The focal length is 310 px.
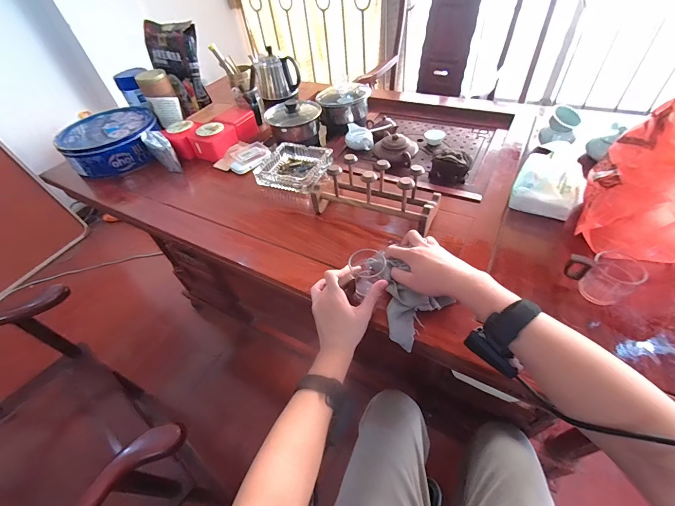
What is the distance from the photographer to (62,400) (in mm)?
788

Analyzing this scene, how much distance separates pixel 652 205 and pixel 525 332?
0.344 meters

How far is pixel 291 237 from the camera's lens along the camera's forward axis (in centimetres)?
60.9

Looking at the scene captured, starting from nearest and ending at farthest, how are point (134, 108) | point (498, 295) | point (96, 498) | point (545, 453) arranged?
1. point (498, 295)
2. point (96, 498)
3. point (545, 453)
4. point (134, 108)

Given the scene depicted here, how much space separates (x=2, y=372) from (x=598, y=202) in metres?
1.768

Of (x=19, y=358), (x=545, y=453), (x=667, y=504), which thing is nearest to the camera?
(x=667, y=504)

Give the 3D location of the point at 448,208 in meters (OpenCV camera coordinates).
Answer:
(0.233, -0.092, 0.644)

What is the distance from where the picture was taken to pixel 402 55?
1935 mm

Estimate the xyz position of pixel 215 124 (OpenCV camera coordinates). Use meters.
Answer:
(-0.328, -0.344, 0.827)

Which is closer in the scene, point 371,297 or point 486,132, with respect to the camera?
point 371,297

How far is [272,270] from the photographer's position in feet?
1.861

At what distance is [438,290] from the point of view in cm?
42.5

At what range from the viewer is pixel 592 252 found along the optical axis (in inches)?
20.45

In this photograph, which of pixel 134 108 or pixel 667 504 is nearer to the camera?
pixel 667 504

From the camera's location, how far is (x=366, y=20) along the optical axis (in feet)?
6.025

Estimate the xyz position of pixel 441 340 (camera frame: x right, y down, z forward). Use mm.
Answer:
(152, 128, 449)

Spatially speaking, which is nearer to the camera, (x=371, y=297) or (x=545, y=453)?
(x=371, y=297)

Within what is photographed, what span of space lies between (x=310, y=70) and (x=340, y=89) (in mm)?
1543

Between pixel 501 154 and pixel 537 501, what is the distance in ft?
2.315

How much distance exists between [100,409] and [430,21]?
1819 millimetres

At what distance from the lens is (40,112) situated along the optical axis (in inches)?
56.18

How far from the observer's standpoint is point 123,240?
5.671ft

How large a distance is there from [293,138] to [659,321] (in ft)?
2.764
